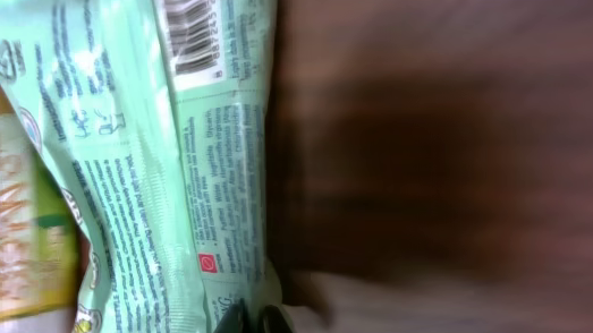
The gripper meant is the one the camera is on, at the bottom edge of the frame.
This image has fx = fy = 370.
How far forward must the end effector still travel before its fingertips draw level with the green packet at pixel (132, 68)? 2.8 centimetres
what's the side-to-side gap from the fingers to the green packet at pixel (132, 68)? 3.2 centimetres left
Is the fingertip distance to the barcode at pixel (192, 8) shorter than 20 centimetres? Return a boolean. true
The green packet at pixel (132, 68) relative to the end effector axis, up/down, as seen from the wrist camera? 6.1 centimetres up
